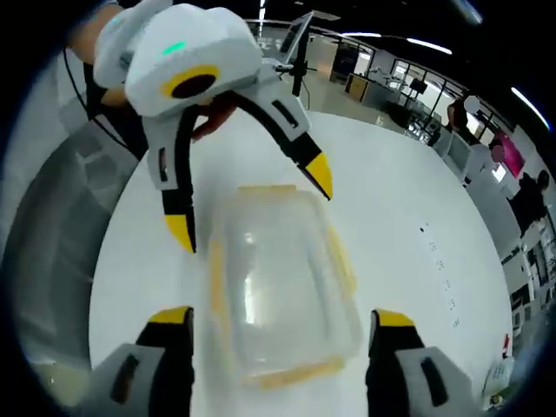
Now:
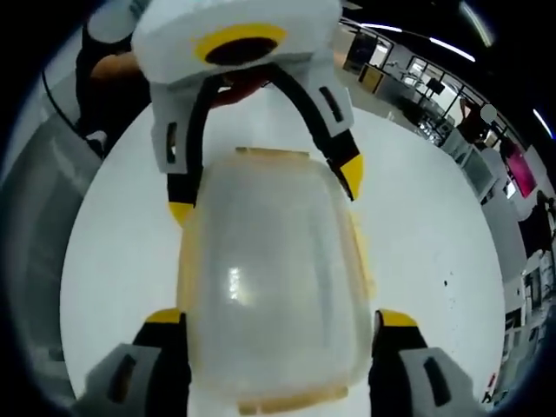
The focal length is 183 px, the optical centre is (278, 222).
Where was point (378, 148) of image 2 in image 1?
[354, 142]
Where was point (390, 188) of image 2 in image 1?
[363, 167]
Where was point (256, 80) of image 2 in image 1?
moved
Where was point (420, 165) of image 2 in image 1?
[393, 152]
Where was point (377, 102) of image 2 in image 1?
[365, 109]
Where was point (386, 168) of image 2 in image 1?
[360, 155]
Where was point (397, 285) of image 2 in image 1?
[375, 224]
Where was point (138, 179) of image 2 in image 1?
hidden
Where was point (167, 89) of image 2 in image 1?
moved
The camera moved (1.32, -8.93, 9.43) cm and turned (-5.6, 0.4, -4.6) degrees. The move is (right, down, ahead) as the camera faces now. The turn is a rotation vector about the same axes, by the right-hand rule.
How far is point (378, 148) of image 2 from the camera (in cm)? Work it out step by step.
In image 1: (354, 142)
Lens distortion: too large to triangulate
Depth ≈ 32.3 cm
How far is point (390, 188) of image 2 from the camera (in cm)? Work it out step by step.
In image 1: (363, 167)
Lens distortion: too large to triangulate
Depth ≈ 26.3 cm
